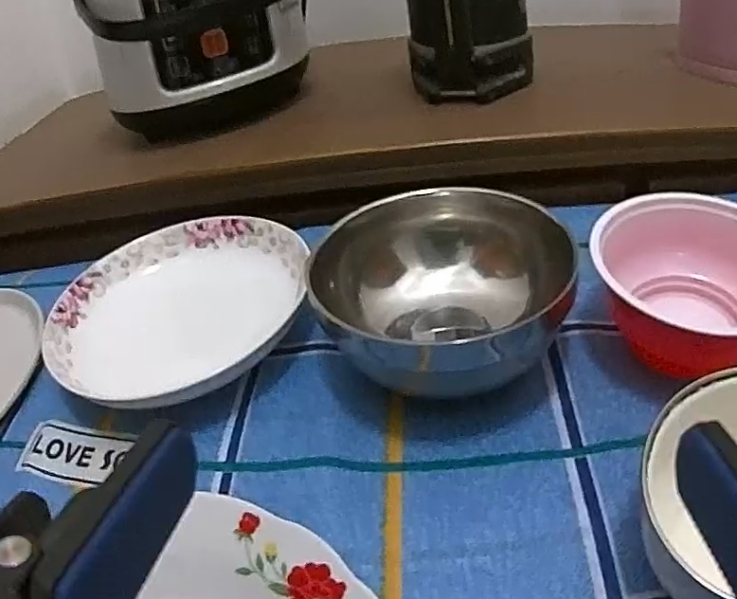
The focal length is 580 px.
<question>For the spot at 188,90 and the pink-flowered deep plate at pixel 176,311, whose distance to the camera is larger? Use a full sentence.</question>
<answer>Depth comparison of the spot at 188,90 and the pink-flowered deep plate at pixel 176,311: the farther is the spot at 188,90.</answer>
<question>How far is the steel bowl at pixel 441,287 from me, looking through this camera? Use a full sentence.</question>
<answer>The distance from the camera to the steel bowl at pixel 441,287 is 30.6 cm.</answer>
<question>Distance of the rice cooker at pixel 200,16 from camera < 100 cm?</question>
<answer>Yes</answer>
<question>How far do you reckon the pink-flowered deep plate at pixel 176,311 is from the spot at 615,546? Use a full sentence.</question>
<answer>The straight-line distance between the pink-flowered deep plate at pixel 176,311 and the spot at 615,546 is 28.2 cm.</answer>
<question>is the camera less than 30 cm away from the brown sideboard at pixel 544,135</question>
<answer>No</answer>
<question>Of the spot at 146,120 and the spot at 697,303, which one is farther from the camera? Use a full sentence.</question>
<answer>Between the spot at 697,303 and the spot at 146,120, the object deeper in the scene is the spot at 146,120.</answer>
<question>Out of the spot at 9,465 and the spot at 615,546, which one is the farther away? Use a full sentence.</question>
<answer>When the spot at 9,465 and the spot at 615,546 are compared by camera distance, the farther is the spot at 9,465.</answer>
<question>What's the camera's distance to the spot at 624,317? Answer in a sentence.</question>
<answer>The camera's distance to the spot at 624,317 comes out to 24.2 cm.</answer>
